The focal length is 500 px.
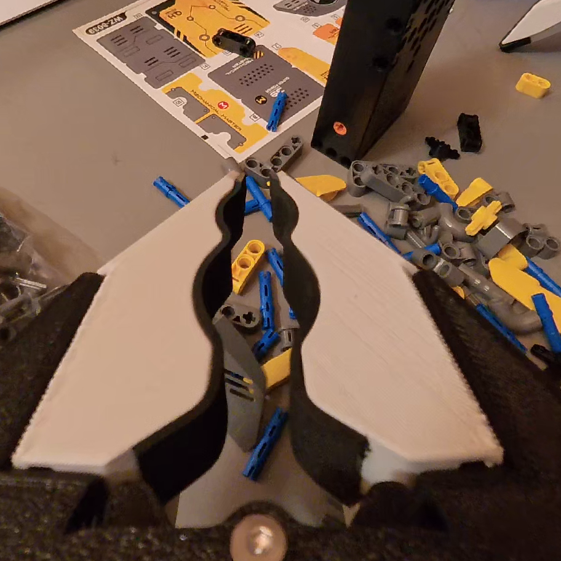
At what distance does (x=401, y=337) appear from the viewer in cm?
8.4

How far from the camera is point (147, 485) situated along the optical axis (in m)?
0.07

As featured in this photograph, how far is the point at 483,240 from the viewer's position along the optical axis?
0.673 feet

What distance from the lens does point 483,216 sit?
0.688 ft

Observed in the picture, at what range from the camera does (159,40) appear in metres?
0.26

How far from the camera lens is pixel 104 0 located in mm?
270

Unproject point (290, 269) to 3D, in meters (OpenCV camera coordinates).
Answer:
(0.002, -0.003, 0.107)

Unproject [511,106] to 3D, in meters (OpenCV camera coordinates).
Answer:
(0.125, -0.097, 0.266)

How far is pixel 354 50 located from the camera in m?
0.18

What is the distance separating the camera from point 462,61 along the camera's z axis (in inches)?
10.97

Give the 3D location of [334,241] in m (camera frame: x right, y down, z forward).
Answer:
(0.011, -0.009, 0.105)

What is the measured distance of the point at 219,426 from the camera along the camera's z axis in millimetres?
79
